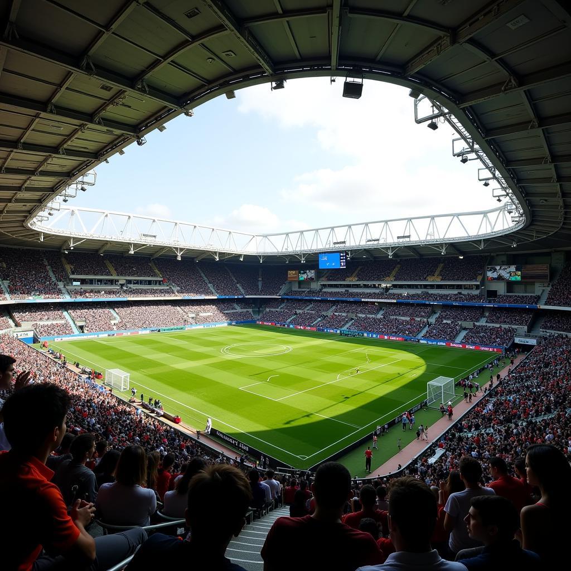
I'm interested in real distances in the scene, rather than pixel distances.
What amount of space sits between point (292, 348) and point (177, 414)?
24698 millimetres

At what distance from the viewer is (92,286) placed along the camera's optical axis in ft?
196

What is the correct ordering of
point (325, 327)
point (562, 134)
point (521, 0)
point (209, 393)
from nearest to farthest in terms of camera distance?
point (521, 0) → point (562, 134) → point (209, 393) → point (325, 327)

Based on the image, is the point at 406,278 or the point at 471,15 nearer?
the point at 471,15

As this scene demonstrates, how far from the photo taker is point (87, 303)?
59.5 m

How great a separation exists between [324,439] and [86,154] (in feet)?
64.2

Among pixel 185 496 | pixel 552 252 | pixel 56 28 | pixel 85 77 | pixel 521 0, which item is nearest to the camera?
pixel 185 496

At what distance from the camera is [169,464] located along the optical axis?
8078 mm

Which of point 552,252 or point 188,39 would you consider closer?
point 188,39

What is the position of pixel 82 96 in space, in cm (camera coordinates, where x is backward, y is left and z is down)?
(-1212, 669, -625)

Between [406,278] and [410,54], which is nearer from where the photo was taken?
[410,54]

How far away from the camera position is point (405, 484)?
2.74m

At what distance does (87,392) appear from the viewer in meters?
24.4

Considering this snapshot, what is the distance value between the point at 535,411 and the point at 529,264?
36.7 m

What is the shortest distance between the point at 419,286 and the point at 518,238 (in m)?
21.3

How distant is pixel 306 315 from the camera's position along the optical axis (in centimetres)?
7038

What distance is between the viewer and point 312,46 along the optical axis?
9938 mm

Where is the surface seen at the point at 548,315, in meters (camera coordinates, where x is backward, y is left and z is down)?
(-46.59, -33.37, 3.86)

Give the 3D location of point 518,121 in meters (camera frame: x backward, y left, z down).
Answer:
(-13.84, -8.78, -6.19)

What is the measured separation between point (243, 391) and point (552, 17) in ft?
91.6

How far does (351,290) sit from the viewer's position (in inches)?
2785

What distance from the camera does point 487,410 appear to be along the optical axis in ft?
77.5

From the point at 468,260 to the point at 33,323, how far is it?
64.1m
